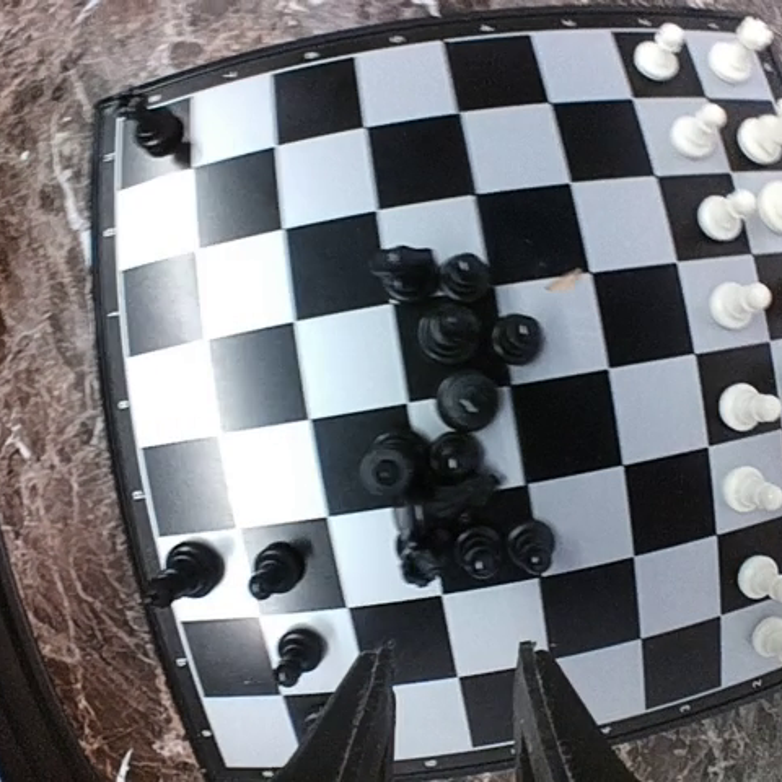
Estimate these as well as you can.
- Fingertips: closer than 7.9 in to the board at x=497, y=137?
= yes
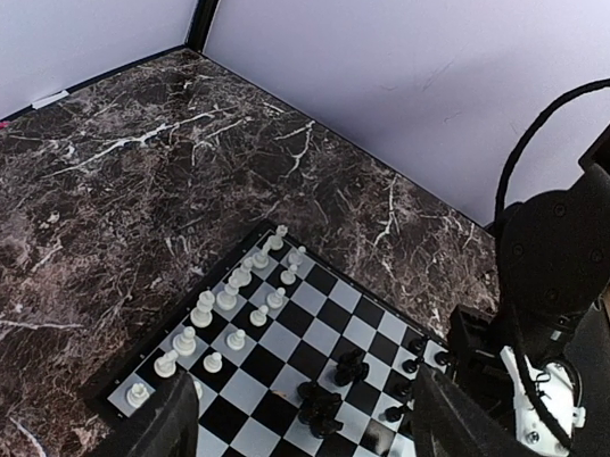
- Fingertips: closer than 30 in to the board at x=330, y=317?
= yes
